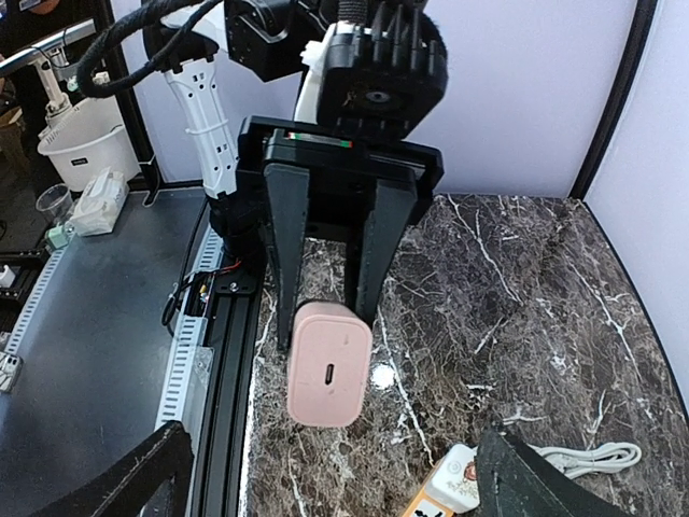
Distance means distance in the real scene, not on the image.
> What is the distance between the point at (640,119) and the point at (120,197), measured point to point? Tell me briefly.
Roughly 43.9 in.
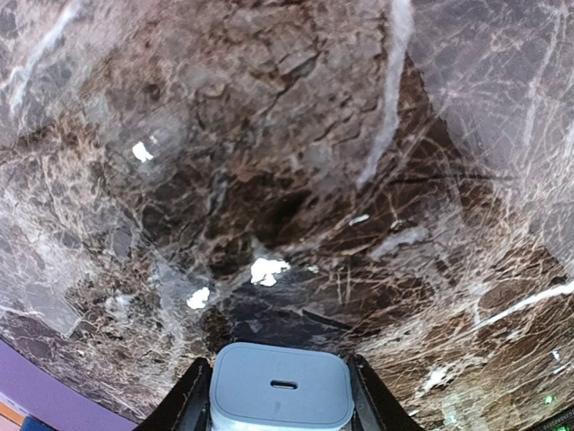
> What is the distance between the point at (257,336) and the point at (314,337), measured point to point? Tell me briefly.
Roughly 0.7 in.
